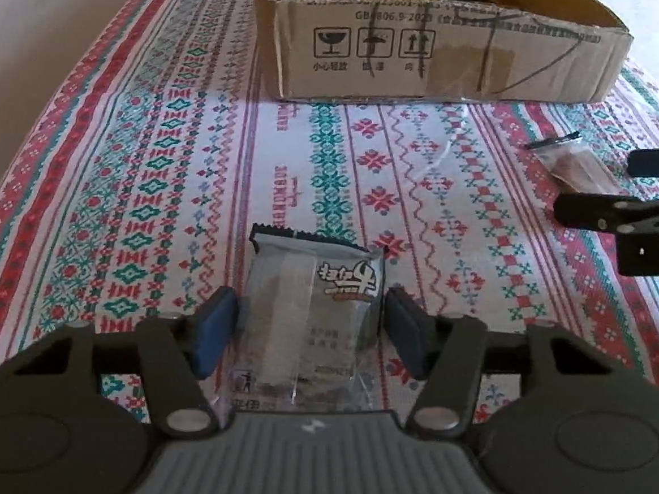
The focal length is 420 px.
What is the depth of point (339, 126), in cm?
24.3
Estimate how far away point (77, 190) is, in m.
0.206
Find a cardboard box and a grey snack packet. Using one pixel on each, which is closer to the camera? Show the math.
Cardboard box: pixel (564, 47), depth ≈ 21.9 cm
Grey snack packet: pixel (312, 300), depth ≈ 13.5 cm
Comparison: 13.5 < 21.9
Closer to the camera: grey snack packet
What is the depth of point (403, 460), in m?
0.050
